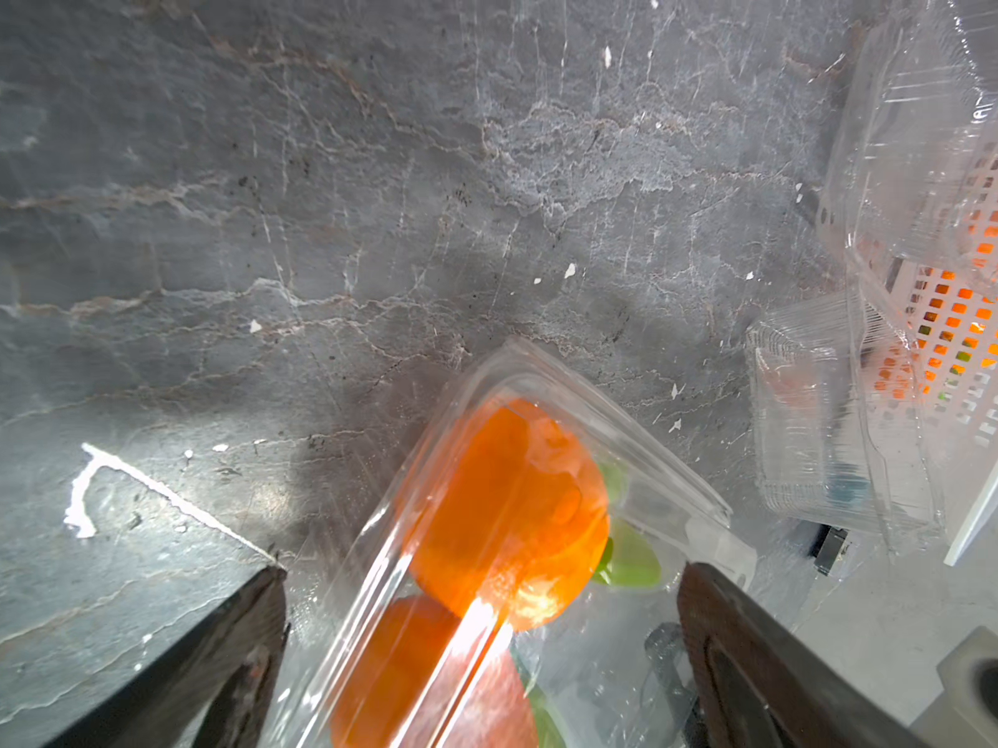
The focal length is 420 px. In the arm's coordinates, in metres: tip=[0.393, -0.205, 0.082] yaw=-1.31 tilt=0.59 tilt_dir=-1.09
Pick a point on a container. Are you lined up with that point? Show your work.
Container: pixel (461, 614)
Going straight down, the gripper lands at: (385, 454)
Gap right in the image ≈ 0.006 m
Gap up in the image ≈ -0.035 m
Image right, in the arm's axes = (cos(yaw), sin(yaw)) = (cos(-1.31), sin(-1.31)) = (0.258, -0.966)
Image up, in the arm's axes = (-sin(yaw), cos(yaw)) = (0.966, 0.258)
Move = gap right * image right + gap up * image up = 0.006 * (0.258, -0.966) + (-0.035) * (0.966, 0.258) = (-0.032, -0.015) m
New position = tip + move = (0.393, -0.205) + (-0.032, -0.015) = (0.361, -0.220) m
Length of the move = sqrt((-0.032)^2 + (-0.015)^2) = 0.035 m
Lined up (within 0.02 m)? 0.035 >= 0.02, so no
